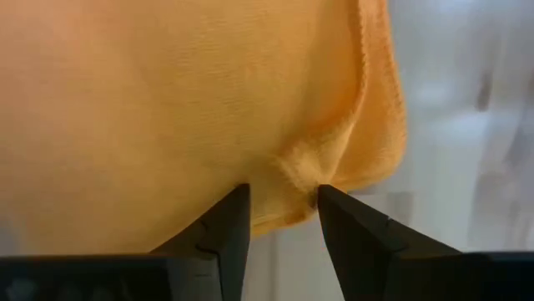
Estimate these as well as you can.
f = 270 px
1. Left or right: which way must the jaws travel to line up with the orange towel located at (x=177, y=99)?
left
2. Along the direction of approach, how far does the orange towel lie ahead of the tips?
6mm
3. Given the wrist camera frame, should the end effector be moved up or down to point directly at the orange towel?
up
